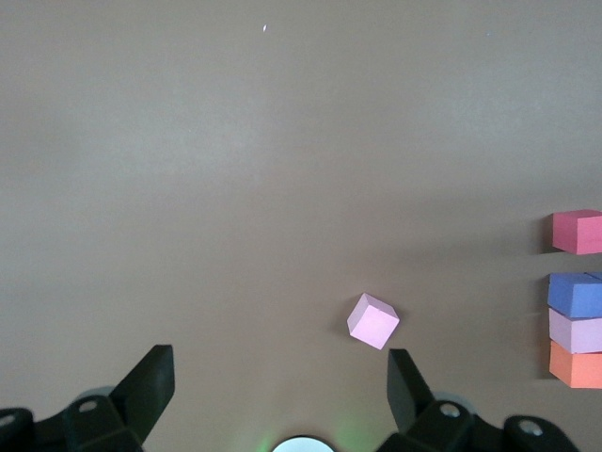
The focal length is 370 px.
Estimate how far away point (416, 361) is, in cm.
68.7
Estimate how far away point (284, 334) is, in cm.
68.6
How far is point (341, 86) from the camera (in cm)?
60.4
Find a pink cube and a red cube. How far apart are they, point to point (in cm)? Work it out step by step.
Pink cube: at (373, 321), depth ≈ 60.6 cm
Red cube: at (578, 232), depth ≈ 57.0 cm
Gap across the image ≈ 35.0 cm
Depth gap = 60.6 - 57.0 = 3.6 cm
Total distance = √(gap across the image² + depth gap²) = √(35.0² + 3.6²) = 35.2 cm
